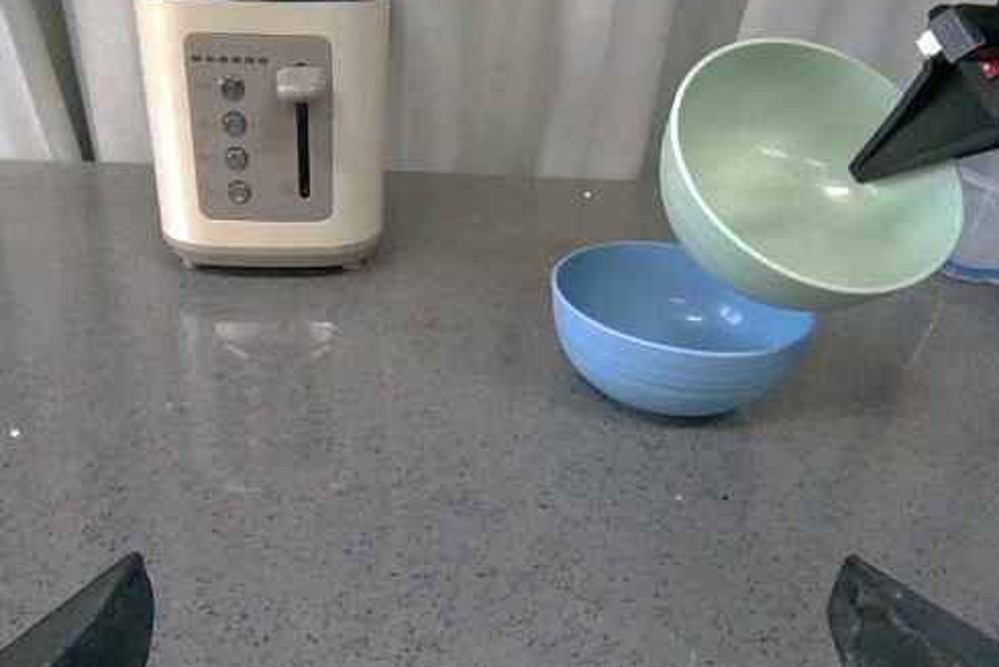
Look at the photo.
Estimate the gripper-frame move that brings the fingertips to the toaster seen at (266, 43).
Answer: Left: 8.9 cm; up: 2.1 cm; forward: 42.8 cm
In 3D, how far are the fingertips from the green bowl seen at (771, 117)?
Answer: 40.3 cm
